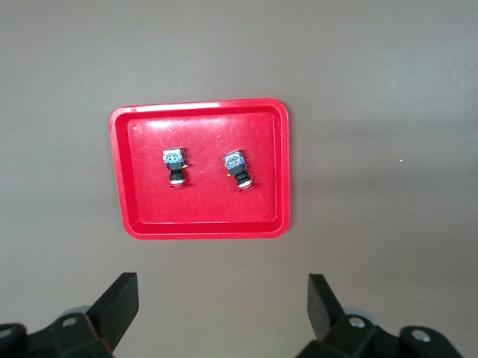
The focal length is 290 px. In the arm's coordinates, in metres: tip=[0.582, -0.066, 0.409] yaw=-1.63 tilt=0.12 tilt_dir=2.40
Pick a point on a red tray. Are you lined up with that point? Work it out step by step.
Red tray: at (202, 224)
Going straight down, the gripper lands at: (251, 178)
Error right in the image ≈ -0.103 m
Error up in the image ≈ -0.100 m
Image right, in the arm's axes = (cos(yaw), sin(yaw)) = (cos(-1.63), sin(-1.63)) = (-0.059, -0.998)
Image up, in the arm's axes = (-sin(yaw), cos(yaw)) = (0.998, -0.059)
Move = error right · image right + error up · image up = -0.103 · (-0.059, -0.998) + (-0.100) · (0.998, -0.059) = (-0.094, 0.109) m
Goal = tip + move = (0.582, -0.066) + (-0.094, 0.109) = (0.488, 0.043) m
Length of the move = √((-0.094)² + 0.109²) = 0.144 m
Lined up (within 0.02 m)? 0.144 ≥ 0.02, so no
